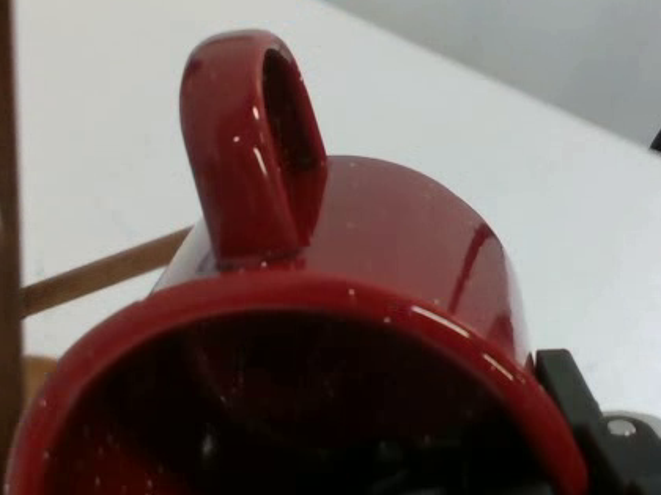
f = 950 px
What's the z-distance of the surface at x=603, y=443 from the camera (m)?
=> Close to 0.141 m.
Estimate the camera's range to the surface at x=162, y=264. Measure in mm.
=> Estimated at 299 mm.
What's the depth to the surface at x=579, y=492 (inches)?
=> That's 5.4 in.
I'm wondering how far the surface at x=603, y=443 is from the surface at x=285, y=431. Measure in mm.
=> About 91 mm apart.
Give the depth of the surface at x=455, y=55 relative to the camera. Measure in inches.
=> Its depth is about 47.4 in.
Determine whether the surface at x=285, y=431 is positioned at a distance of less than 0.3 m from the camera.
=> yep
